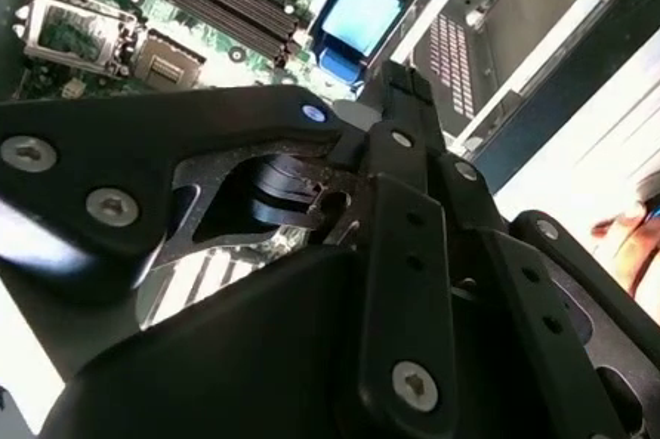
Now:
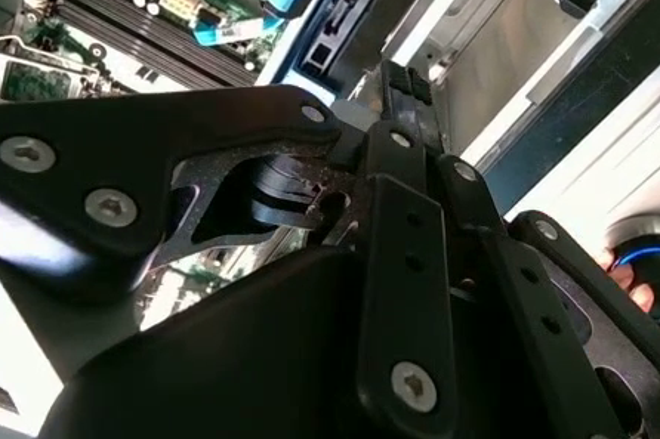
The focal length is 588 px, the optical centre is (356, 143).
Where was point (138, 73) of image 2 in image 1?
[176, 18]
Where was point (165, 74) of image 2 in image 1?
[203, 20]
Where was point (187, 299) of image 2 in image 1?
[216, 256]
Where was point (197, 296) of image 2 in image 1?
[226, 254]
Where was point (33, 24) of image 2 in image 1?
out of view
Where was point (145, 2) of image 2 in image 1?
out of view
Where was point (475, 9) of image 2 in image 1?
out of view
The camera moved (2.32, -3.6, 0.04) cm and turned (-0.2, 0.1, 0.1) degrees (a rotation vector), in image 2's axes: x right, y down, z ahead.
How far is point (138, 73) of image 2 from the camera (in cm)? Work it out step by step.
Same point in image 1: (176, 18)
Lens distortion: small
Without the rotation = (176, 18) rotated by (0.2, -0.1, -0.1) degrees = (175, 16)
Parallax in y = 16 − 73 = -57 px
Pixels from centre = 16 − 143 = -127 px
Depth = (focal length × move down − pixels from centre × move ahead) ÷ parallax = (588 × (-3.6) − (-127) × 0.04) ÷ (-57) = (-2116.8 − (-5.08)) ÷ (-57) = -2111.72 ÷ (-57) = 37.0 cm
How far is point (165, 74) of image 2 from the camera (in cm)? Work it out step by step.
Same point in image 1: (203, 20)
Lens distortion: small
Without the rotation = (203, 20) rotated by (0.2, -0.1, -0.1) degrees = (202, 18)
Parallax in y = 18 − 74 = -56 px
Pixels from centre = 18 − 143 = -125 px
Depth = (focal length × move down − pixels from centre × move ahead) ÷ parallax = (588 × (-3.6) − (-125) × 0.04) ÷ (-56) = (-2116.8 − (-5)) ÷ (-56) = -2111.8 ÷ (-56) = 37.7 cm
